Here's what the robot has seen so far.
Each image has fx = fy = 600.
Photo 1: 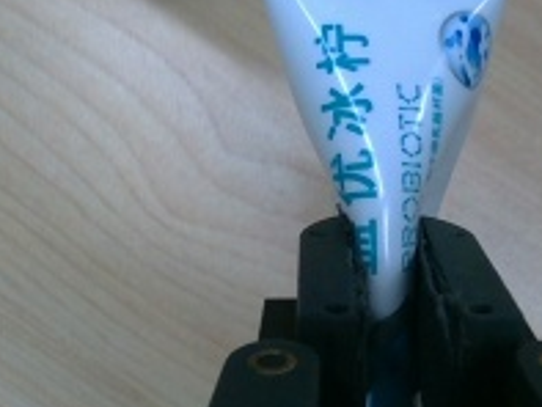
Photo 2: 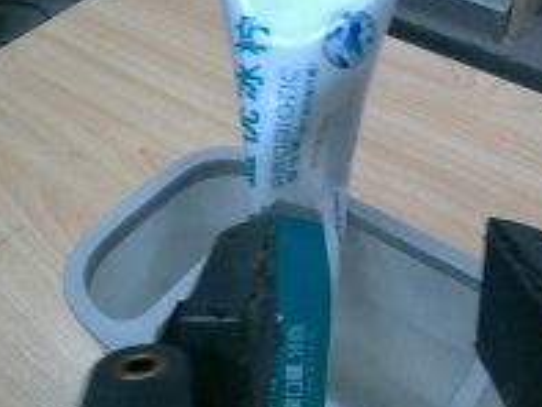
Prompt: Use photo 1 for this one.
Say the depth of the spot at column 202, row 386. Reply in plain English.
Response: The depth is 0.171 m.

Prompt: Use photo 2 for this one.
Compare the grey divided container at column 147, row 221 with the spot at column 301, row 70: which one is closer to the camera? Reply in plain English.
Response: It's the spot at column 301, row 70.

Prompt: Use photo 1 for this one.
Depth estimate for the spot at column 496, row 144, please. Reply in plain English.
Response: That's 0.175 m.

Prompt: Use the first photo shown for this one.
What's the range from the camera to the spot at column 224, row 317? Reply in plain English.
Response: Estimated at 0.174 m.

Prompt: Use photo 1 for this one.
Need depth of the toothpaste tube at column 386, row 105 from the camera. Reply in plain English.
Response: 0.083 m.

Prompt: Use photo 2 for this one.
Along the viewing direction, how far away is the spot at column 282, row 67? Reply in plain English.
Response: Estimated at 0.136 m.

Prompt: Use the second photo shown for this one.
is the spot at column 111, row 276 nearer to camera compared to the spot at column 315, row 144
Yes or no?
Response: no

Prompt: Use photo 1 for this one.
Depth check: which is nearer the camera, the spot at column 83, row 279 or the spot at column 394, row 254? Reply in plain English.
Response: It looks like the spot at column 394, row 254 is nearer.

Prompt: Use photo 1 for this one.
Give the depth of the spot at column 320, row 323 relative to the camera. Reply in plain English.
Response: Its depth is about 0.076 m.

